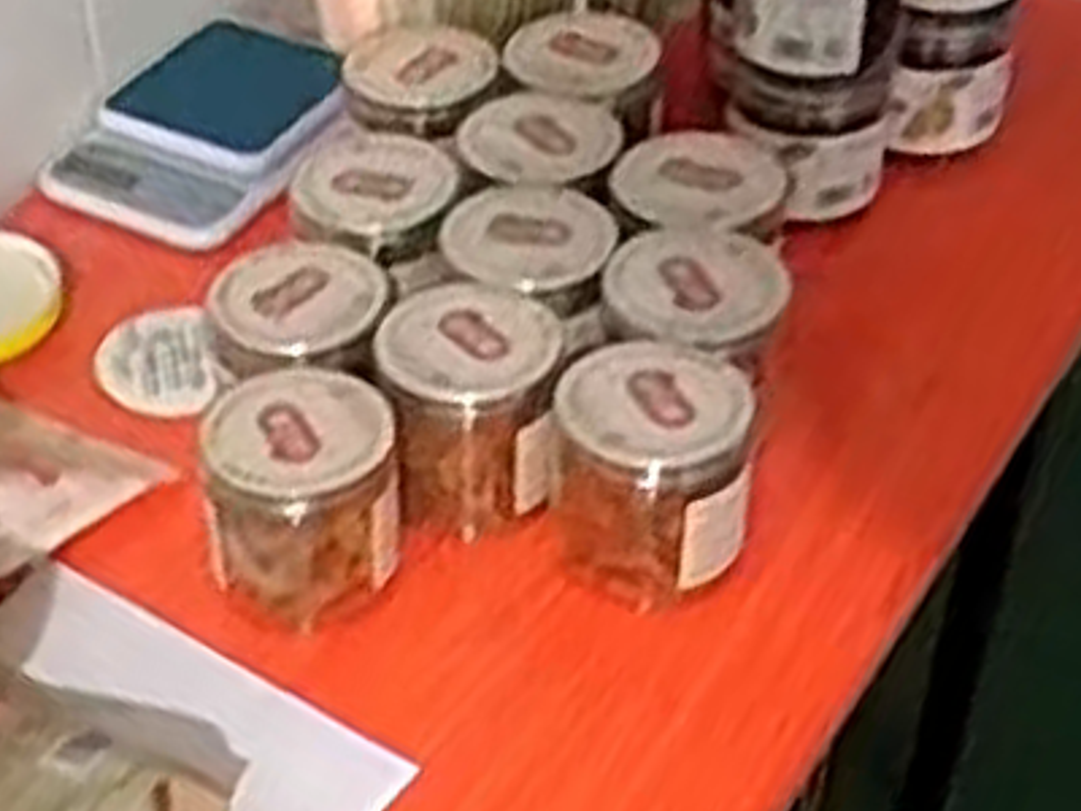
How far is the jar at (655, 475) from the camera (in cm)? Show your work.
Endpoints: (646, 342), (646, 607)
True span ≈ 11.5 cm
Span in pixels = 607 − 342 = 265 px
Focal length ≈ 1930 px
Distance from the camera = focal length × true span / span in pixels = 1930 × 11.5 / 265 = 83.8 cm
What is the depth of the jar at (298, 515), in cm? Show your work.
Endpoints: (299, 367), (298, 631)
True span ≈ 11.6 cm
Span in pixels = √((299 − 298)² + (631 − 367)²) = 264 px
Distance from the camera = focal length × true span / span in pixels = 1930 × 11.6 / 264 = 84.8 cm
